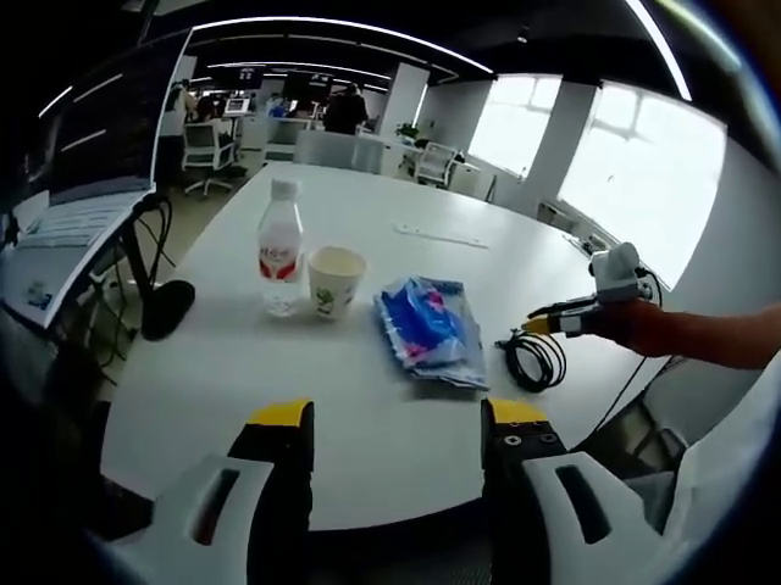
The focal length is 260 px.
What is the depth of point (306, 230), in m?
0.516
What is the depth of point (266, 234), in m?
0.241
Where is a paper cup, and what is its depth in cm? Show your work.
Location: (339, 262)
Edges: (316, 311), (344, 249)
Size in the image = sqrt((344 - 316)^2 + (311 - 249)^2) = 68 px
True size ≈ 8.9 cm
Depth = focal length * true size / size in the image = 260 * 8.9 / 68 = 34.0 cm
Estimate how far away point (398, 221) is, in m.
0.689
